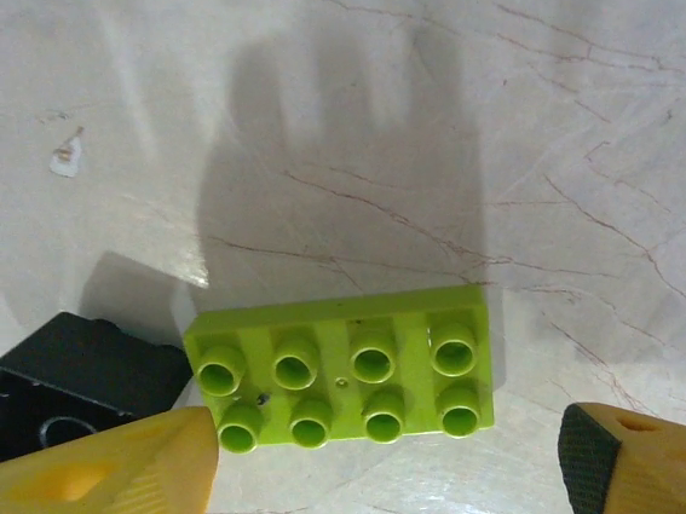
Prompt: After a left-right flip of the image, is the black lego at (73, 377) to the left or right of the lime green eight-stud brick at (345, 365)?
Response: Right.

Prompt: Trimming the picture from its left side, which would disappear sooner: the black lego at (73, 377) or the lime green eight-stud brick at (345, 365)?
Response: The black lego.

